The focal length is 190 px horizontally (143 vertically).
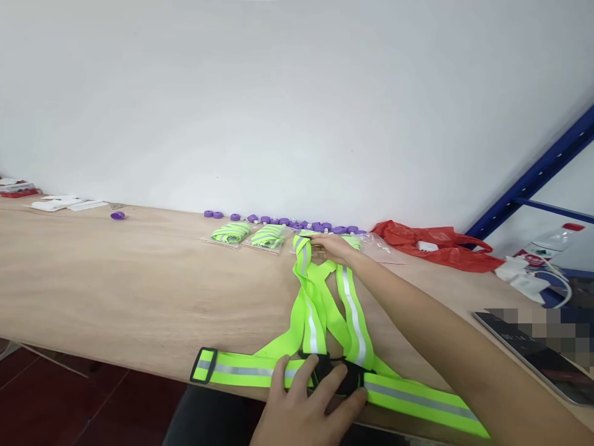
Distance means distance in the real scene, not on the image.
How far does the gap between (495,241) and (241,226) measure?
34.73 inches

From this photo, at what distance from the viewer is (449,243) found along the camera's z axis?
31.32 inches

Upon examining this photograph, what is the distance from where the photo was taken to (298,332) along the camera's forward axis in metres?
0.344

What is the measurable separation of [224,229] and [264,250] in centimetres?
16.1

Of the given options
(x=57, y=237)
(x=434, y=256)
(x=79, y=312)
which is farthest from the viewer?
(x=434, y=256)

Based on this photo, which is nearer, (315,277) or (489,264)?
(315,277)

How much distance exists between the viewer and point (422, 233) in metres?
0.776

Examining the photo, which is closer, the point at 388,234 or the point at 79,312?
the point at 79,312

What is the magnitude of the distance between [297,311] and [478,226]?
2.521 feet

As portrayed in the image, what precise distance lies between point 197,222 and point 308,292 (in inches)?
19.84

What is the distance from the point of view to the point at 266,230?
0.625 metres

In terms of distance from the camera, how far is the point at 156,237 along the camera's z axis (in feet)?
1.718

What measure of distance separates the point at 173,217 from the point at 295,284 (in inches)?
22.05

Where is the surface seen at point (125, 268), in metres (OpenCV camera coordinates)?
(-0.416, 0.149, 0.394)

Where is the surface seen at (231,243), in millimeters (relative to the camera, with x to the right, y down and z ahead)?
(-203, 84, 560)

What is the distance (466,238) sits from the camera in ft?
2.661

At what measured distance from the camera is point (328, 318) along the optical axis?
375mm

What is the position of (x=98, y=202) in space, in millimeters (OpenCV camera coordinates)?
(-885, -119, 697)

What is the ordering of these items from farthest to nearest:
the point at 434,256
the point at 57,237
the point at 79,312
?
the point at 434,256 > the point at 57,237 > the point at 79,312

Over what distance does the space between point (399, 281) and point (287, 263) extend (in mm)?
268

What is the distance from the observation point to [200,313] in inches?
13.31

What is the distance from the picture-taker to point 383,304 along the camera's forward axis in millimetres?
322

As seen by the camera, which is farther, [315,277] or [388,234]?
[388,234]
